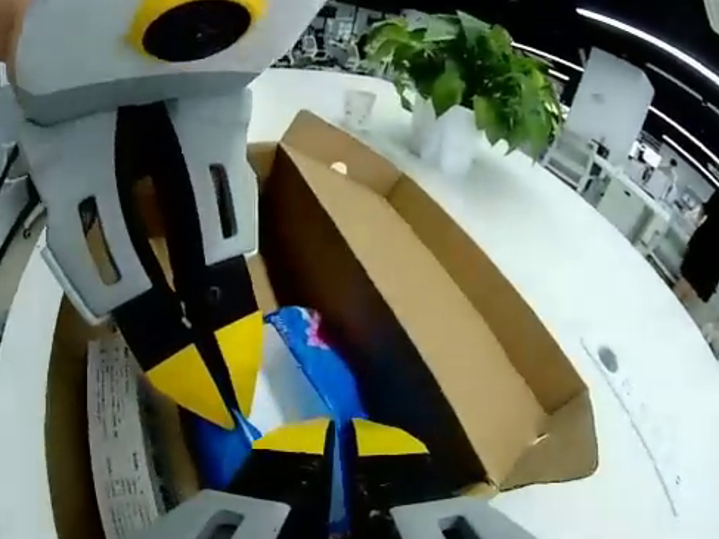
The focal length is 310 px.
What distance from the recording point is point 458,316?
214 mm

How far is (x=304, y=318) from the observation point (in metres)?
0.173

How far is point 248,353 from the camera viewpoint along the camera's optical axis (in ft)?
0.361

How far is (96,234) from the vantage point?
0.066 m

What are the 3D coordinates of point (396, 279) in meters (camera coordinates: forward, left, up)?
(0.179, -0.021, -0.006)

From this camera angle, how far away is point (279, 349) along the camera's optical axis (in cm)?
14.5

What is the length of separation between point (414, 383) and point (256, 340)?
0.068 meters

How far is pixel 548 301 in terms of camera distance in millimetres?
328

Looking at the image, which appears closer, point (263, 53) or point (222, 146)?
point (263, 53)

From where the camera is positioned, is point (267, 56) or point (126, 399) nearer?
point (267, 56)

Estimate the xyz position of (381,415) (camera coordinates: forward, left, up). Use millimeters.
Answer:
(142, -12, -72)

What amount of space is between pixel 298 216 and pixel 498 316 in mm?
183

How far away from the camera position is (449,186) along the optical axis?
50.0 cm

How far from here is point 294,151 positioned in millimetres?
260

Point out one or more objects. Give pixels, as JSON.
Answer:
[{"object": "table", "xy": [678, 366]}]

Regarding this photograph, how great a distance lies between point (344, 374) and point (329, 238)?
79 mm

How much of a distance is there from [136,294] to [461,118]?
54.1 centimetres
